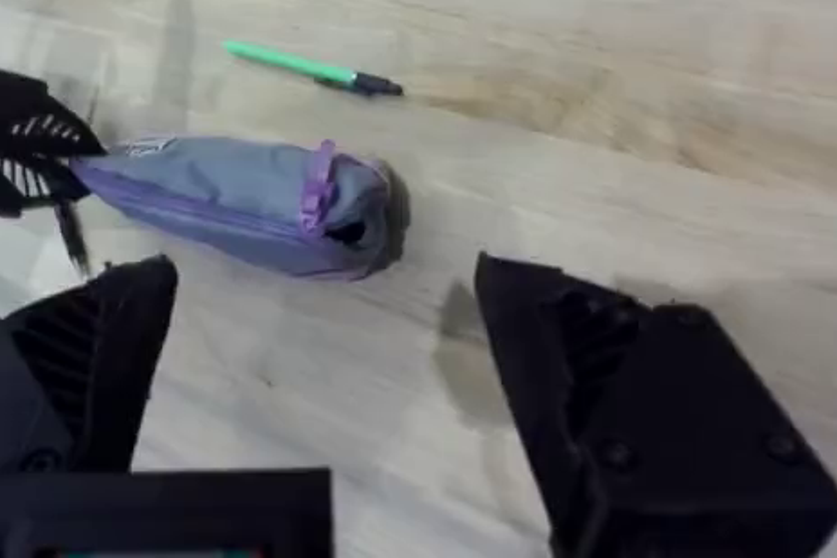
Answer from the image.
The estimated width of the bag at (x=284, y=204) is 7.3 cm.
